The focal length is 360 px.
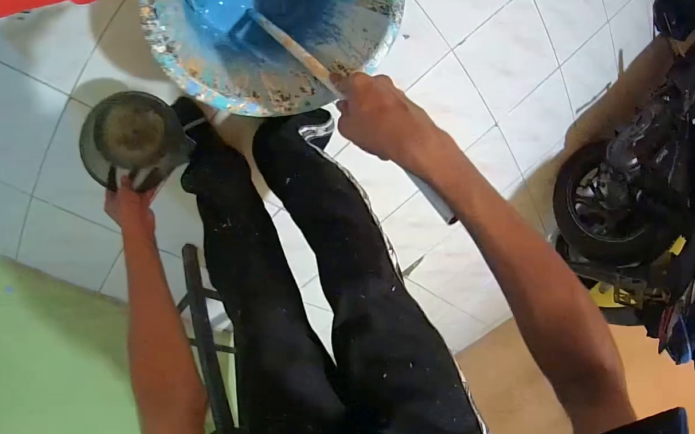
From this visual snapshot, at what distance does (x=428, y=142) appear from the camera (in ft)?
0.881

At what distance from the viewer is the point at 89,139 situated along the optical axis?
43.4 cm

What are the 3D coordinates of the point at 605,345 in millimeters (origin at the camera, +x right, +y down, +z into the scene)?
(199, 88, 201)

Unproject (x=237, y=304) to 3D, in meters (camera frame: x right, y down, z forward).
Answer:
(-0.135, 0.108, 0.415)

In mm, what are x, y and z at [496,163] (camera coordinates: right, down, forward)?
(488, -180, 1077)

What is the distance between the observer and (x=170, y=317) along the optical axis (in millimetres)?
350

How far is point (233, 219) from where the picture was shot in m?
0.508

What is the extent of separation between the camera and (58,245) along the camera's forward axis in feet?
2.376

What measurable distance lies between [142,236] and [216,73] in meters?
0.233

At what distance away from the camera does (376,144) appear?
0.284 meters

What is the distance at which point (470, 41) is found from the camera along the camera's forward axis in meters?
0.750

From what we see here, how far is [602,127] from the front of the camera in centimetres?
120.3

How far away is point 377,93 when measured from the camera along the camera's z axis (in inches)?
11.49
